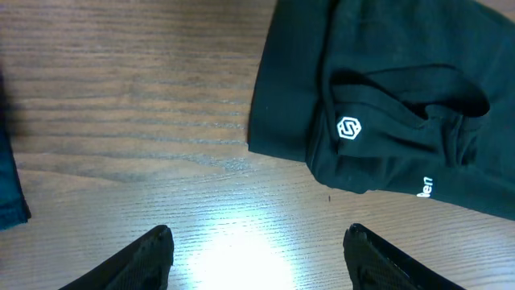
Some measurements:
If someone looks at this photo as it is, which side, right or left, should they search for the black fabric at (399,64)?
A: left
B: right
B

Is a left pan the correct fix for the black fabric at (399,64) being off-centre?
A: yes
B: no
B

